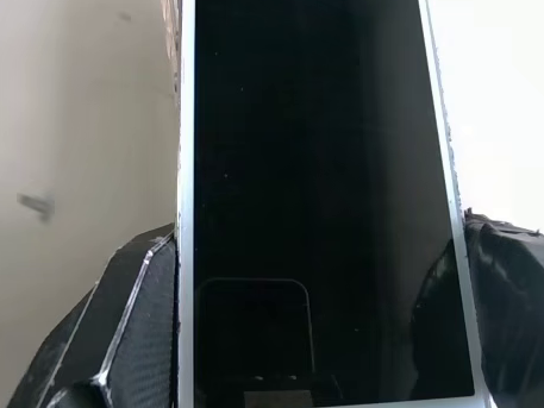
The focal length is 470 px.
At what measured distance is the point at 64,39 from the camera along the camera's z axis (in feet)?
0.382

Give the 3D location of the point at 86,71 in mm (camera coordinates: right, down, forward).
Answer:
(-45, -32, 114)

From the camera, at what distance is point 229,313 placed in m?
0.081

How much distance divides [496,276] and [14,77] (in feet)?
0.373

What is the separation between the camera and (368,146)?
9.6cm

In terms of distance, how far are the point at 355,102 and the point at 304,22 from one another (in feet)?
0.072

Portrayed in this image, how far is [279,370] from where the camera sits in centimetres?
8.0

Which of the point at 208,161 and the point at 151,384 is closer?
the point at 151,384

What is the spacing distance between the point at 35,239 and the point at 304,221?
0.190 feet

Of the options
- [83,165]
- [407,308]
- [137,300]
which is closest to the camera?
[137,300]

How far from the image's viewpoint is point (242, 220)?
0.285 feet

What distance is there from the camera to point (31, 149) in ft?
0.351

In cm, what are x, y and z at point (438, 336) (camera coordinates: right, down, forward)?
(3.0, 2.4, 8.4)

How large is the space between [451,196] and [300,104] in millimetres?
36

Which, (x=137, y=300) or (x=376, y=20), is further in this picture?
(x=376, y=20)

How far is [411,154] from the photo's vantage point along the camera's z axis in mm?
96

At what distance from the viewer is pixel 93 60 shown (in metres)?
0.115

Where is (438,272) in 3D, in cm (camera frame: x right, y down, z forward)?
(3.1, 1.3, 8.7)

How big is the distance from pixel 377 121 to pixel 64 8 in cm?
8.5

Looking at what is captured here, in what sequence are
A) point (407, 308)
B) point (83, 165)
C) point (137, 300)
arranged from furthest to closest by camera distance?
point (83, 165) > point (407, 308) > point (137, 300)

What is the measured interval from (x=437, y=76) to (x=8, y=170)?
0.097 meters

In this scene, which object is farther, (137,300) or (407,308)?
(407,308)

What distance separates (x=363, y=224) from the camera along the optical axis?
0.296ft
